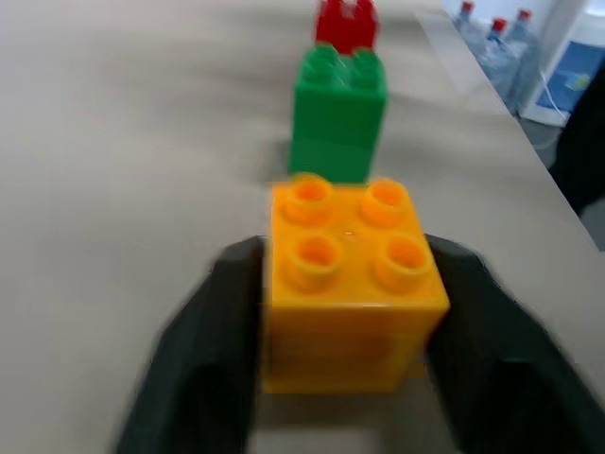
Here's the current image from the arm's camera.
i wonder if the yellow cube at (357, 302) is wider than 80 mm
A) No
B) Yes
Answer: A
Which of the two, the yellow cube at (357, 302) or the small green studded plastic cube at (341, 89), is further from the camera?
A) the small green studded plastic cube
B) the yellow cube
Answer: A
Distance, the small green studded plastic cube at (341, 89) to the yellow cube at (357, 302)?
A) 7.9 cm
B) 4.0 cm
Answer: A
